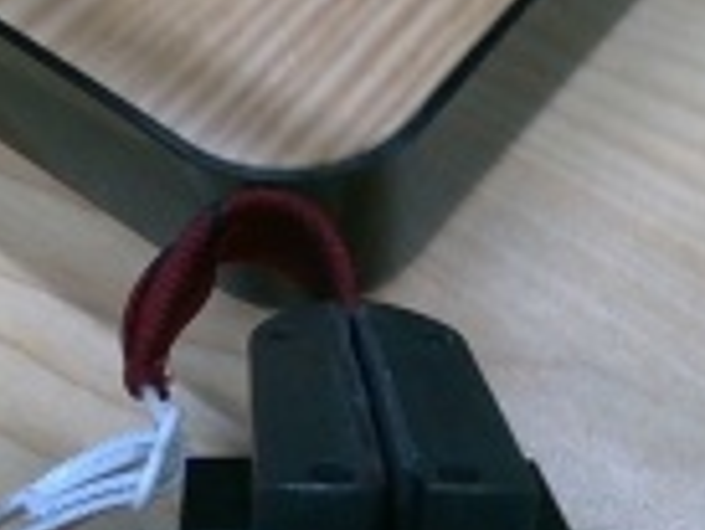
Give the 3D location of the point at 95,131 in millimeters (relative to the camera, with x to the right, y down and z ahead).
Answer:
(-31, -16, 135)

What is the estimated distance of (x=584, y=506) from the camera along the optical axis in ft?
0.439

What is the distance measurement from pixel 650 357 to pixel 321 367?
0.206 ft

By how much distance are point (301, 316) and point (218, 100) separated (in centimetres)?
5.4

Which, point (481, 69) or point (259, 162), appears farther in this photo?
point (259, 162)

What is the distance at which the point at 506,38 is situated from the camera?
0.439 feet

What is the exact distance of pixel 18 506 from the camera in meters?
0.130

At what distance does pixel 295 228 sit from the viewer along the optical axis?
12.0 cm

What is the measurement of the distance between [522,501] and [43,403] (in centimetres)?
8.2

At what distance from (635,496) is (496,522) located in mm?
62

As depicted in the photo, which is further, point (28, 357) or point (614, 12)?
point (614, 12)

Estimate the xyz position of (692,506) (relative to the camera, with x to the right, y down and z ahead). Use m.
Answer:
(0.040, 0.029, 0.134)

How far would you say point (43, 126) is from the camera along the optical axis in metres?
0.146

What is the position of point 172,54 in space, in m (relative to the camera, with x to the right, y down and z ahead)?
(-0.026, -0.030, 0.161)

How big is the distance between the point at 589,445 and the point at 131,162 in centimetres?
6.5

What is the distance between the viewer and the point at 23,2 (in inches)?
6.58

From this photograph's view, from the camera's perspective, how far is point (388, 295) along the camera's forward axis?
14.9 cm

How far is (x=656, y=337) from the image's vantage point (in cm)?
14.6

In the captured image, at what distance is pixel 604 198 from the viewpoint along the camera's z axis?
0.516ft

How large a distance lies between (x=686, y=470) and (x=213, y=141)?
0.074m
